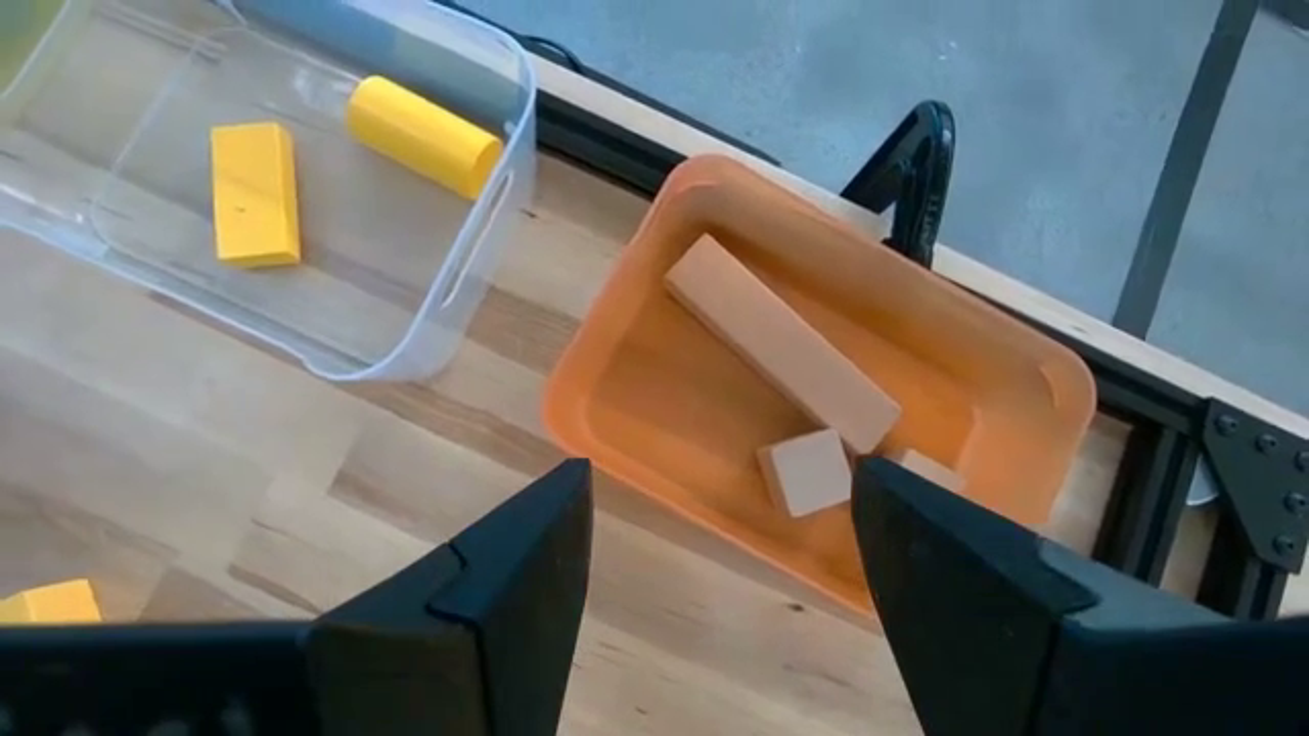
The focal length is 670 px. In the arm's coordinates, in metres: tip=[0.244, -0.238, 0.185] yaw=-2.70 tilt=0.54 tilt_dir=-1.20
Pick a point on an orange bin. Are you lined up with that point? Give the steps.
Orange bin: at (612, 389)
Where the gripper would land: (673, 488)
Error right in the picture: about -0.028 m
Error up in the picture: about 0.045 m
Picture right, in the arm's axes = (cos(yaw), sin(yaw)) = (cos(-2.70), sin(-2.70)) = (-0.904, -0.427)
Picture up, in the arm's axes = (-sin(yaw), cos(yaw)) = (0.427, -0.904)
Move = error right * picture right + error up * picture up = -0.028 * (-0.904, -0.427) + 0.045 * (0.427, -0.904) = (0.045, -0.029) m
Target = tip + move = (0.244, -0.238) + (0.045, -0.029) = (0.289, -0.267) m
Length of the move = sqrt(0.045^2 + (-0.029)^2) = 0.054 m
Lined up (within 0.02 m)? 0.054 >= 0.02, so no
